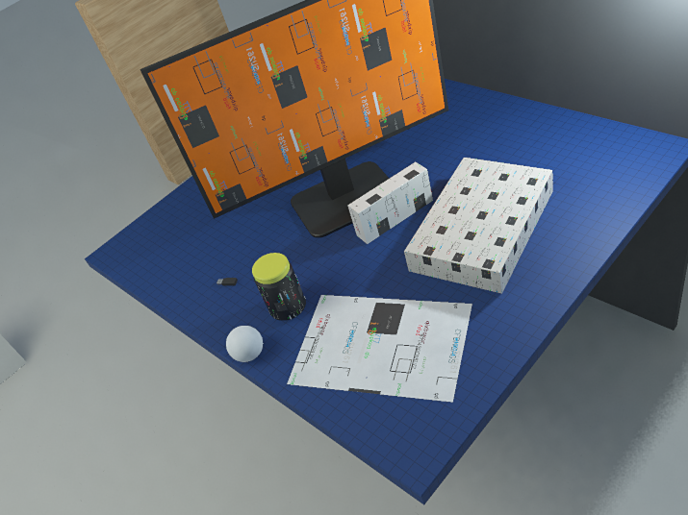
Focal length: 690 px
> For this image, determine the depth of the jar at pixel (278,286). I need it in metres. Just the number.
1.25
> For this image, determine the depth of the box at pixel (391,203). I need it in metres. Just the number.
1.40
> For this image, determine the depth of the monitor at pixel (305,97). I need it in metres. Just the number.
1.34
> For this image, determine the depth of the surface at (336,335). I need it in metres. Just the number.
1.26
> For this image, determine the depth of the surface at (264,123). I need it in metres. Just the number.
1.34
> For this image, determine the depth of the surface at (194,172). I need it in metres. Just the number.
1.34
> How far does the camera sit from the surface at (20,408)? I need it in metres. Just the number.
2.17
